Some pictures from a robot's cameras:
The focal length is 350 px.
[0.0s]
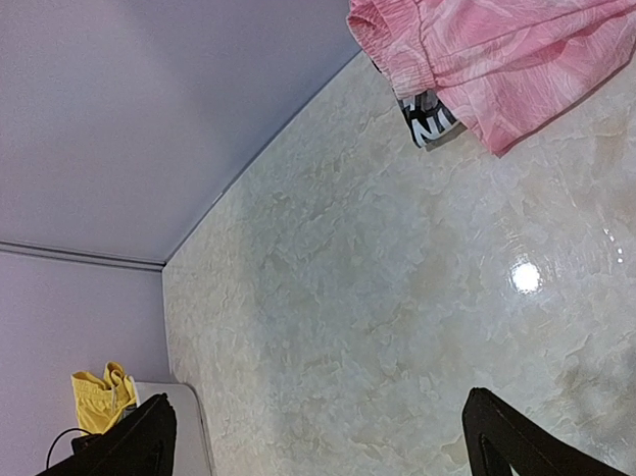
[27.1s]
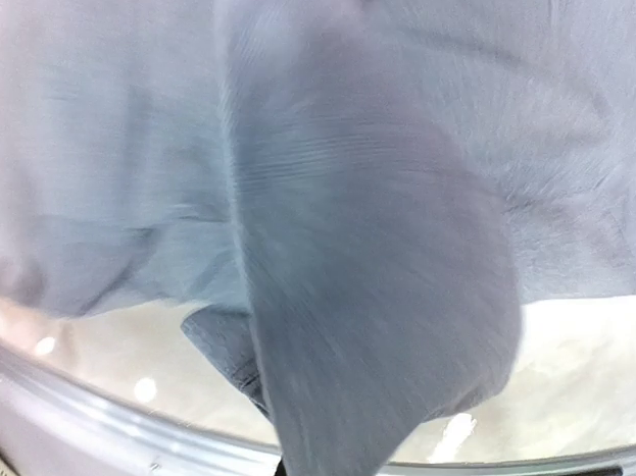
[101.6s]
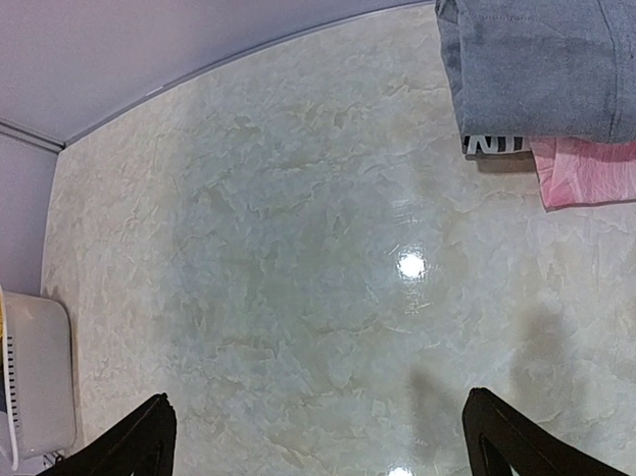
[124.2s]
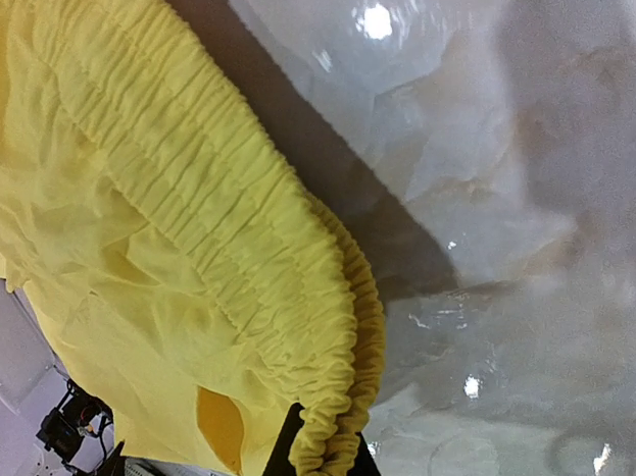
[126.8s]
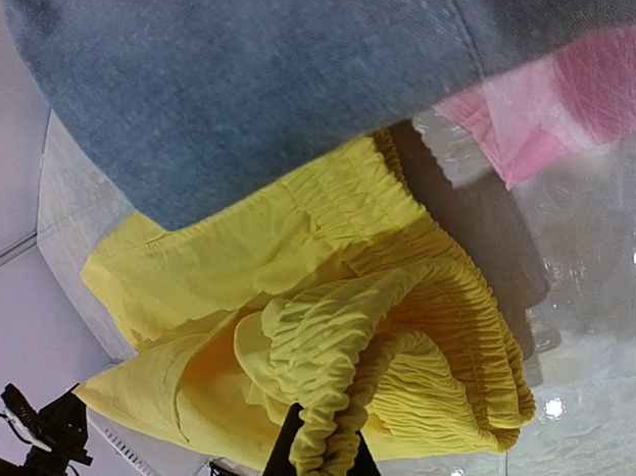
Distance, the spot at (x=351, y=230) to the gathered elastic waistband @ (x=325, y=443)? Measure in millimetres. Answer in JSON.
{"result_mm": 88}
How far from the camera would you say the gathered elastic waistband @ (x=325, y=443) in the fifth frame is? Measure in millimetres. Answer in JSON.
{"result_mm": 69}
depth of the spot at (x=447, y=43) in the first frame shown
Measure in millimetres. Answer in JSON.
{"result_mm": 257}
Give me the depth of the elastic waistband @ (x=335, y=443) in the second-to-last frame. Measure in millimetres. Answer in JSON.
{"result_mm": 72}
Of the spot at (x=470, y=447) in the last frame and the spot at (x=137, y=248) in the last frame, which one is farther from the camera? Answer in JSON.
{"result": "spot at (x=137, y=248) in the last frame"}
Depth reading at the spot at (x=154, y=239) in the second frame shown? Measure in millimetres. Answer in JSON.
{"result_mm": 192}
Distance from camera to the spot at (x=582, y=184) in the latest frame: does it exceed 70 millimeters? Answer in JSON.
{"result": true}
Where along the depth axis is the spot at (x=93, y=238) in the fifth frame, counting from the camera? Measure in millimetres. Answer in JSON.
{"result_mm": 380}
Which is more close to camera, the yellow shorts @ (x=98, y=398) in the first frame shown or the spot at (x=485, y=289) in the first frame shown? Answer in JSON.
{"result": "spot at (x=485, y=289) in the first frame shown"}
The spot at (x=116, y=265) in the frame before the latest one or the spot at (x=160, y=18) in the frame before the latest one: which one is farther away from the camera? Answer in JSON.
{"result": "spot at (x=116, y=265) in the frame before the latest one"}
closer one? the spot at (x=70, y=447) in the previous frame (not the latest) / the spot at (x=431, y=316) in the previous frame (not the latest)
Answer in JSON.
{"result": "spot at (x=431, y=316) in the previous frame (not the latest)"}
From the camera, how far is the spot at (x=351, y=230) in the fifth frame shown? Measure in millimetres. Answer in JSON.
{"result_mm": 141}
